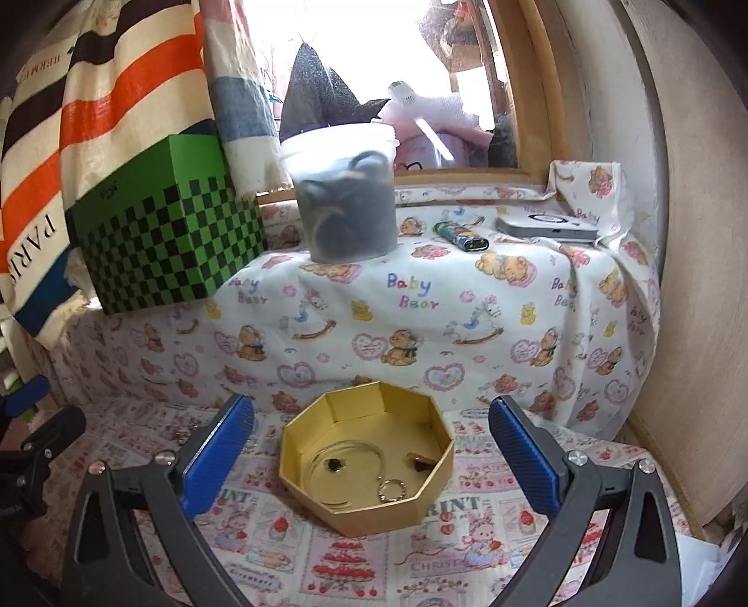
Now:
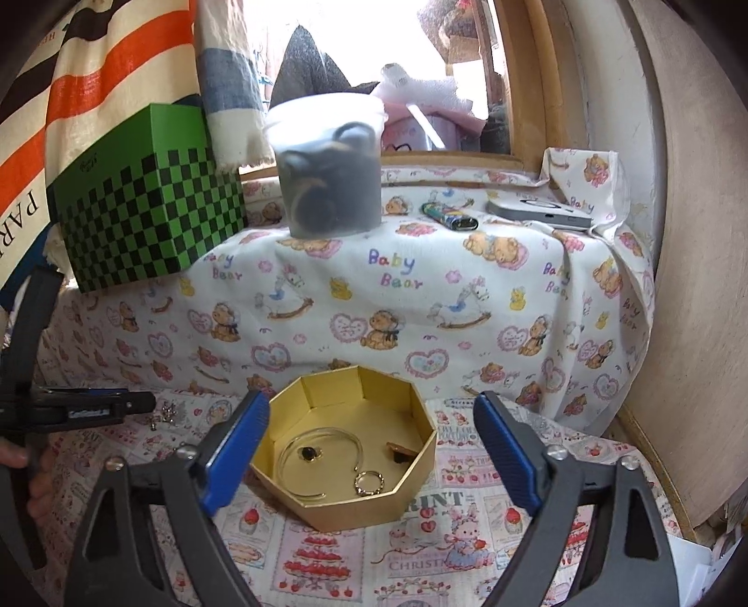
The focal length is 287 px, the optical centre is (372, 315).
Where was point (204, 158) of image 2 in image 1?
[223, 186]
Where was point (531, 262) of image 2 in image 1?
[540, 278]
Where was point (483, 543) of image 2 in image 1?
[498, 543]
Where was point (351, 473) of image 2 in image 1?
[375, 482]
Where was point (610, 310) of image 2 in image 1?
[618, 318]
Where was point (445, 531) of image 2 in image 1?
[463, 533]
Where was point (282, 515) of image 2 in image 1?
[310, 522]
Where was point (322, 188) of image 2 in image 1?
[340, 216]
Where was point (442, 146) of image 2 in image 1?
[452, 161]
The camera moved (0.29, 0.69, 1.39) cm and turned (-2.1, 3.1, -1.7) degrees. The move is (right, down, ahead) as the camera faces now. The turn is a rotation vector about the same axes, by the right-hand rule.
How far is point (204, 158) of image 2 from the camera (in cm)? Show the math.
In image 1: (223, 186)
Lens distortion: too large to triangulate
Depth by eye ≈ 18.8 cm
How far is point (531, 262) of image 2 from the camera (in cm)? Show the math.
In image 1: (540, 278)
Lens distortion: too large to triangulate
Depth by eye ≈ 18.2 cm
